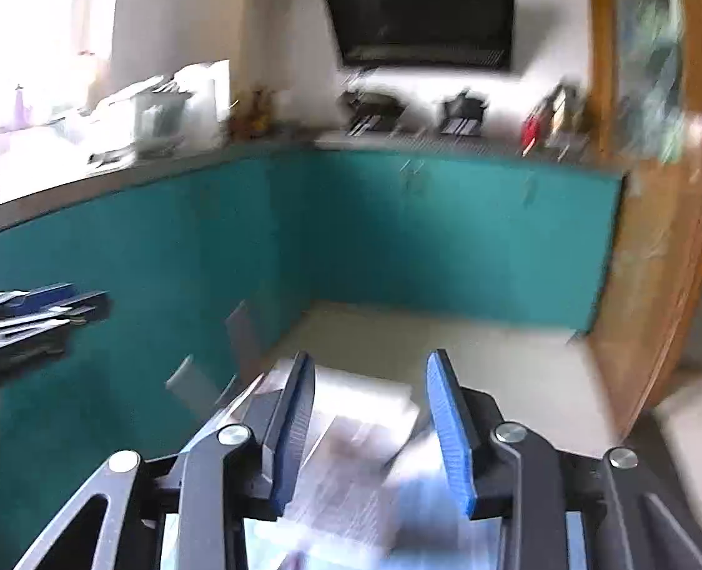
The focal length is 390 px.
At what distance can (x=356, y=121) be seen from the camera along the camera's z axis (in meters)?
1.636

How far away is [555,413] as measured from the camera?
3.707 ft

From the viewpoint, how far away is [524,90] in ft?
5.231

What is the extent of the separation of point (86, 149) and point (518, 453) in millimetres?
1141

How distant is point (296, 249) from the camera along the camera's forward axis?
156.3 centimetres

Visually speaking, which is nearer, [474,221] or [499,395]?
[499,395]

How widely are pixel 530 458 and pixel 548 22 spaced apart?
2.128 meters

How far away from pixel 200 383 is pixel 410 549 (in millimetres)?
896

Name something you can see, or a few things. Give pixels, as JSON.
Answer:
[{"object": "white holder", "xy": [353, 458]}]

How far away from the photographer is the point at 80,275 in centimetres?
62.8

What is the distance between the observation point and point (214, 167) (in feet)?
3.238

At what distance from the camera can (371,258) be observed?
165.1 cm

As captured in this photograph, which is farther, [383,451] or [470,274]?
[470,274]

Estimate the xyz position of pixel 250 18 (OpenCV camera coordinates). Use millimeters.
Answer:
(-535, -1331, 1550)

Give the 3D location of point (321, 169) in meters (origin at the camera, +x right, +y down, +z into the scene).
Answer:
(-0.125, -0.481, 1.561)

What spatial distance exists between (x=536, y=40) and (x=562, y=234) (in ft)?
3.404

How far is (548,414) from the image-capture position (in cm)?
113.0

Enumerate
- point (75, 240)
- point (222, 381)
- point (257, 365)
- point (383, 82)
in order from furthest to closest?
point (383, 82) → point (257, 365) → point (222, 381) → point (75, 240)
